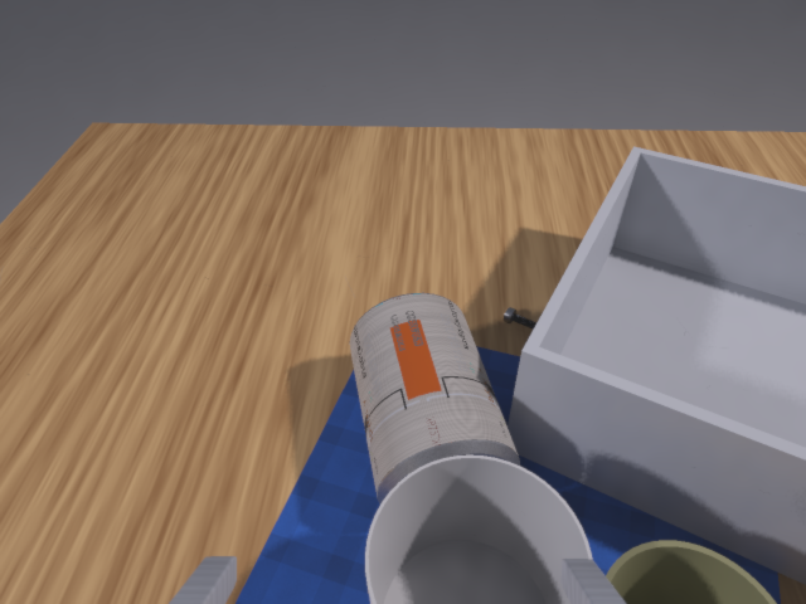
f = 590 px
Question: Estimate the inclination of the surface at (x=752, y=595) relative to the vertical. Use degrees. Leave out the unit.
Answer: 5

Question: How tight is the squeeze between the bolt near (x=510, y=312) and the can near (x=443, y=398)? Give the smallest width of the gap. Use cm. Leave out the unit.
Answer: 5

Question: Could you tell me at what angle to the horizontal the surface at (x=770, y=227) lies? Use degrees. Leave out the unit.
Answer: 90

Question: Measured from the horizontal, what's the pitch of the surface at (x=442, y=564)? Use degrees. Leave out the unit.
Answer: 0

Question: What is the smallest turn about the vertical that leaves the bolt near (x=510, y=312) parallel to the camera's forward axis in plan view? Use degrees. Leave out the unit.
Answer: 55

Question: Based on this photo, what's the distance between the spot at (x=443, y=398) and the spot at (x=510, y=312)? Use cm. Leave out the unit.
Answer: 15

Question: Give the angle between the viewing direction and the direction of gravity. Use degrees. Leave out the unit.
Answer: 45

